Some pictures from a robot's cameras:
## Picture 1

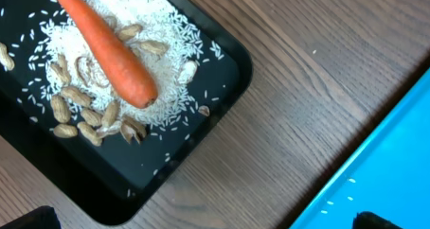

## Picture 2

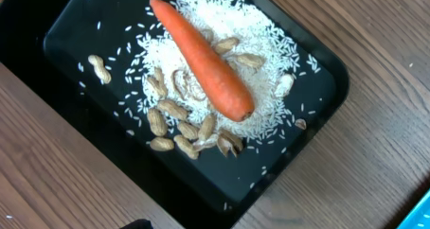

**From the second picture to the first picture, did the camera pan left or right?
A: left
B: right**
B

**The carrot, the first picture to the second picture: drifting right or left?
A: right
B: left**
A

